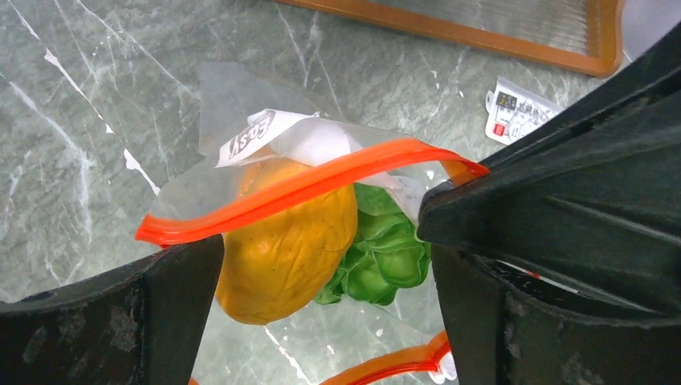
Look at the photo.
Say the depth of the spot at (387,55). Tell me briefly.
Along the camera's viewing axis, the spot at (387,55) is 40.0 centimetres out.
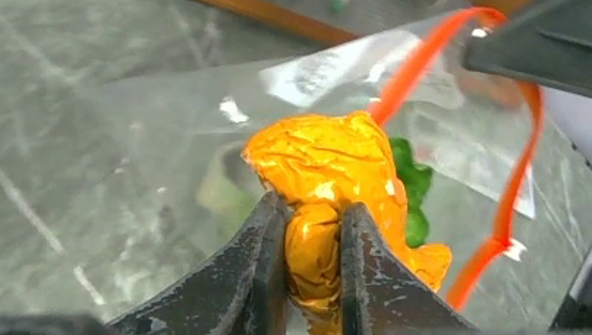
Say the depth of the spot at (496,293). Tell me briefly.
Along the camera's viewing axis, the spot at (496,293) is 61.1 centimetres out.
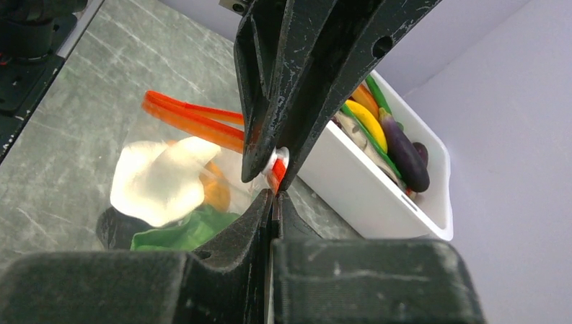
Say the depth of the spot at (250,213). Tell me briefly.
Along the camera's viewing axis, the spot at (250,213) is 11.2 centimetres out.
